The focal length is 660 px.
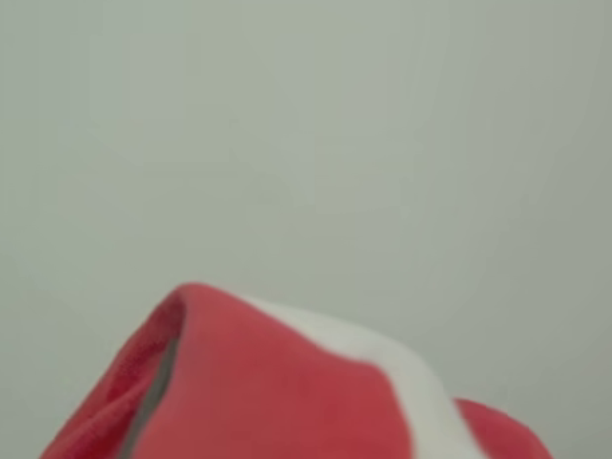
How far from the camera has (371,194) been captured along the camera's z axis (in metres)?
0.642

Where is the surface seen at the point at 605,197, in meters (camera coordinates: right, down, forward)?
(0.276, -0.028, 0.649)

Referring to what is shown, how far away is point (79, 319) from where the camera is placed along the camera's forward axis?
64.9cm

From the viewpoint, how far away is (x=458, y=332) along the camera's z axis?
665mm

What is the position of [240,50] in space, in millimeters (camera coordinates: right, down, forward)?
(-63, -164, 621)

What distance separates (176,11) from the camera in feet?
2.012

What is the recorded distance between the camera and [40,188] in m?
0.629

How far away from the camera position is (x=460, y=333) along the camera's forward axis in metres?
0.666

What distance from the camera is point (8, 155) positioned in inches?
24.55

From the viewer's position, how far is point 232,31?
0.618m

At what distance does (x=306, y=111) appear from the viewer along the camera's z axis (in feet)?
2.066

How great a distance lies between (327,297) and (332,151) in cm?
14.2

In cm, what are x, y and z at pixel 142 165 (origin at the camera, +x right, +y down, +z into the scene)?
(-15.9, -6.2, 63.0)

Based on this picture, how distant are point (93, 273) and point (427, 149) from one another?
0.347 metres

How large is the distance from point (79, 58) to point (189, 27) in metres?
0.107

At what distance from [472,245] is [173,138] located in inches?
11.97

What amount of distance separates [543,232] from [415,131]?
15.5 cm

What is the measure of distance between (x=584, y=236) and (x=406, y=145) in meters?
0.191
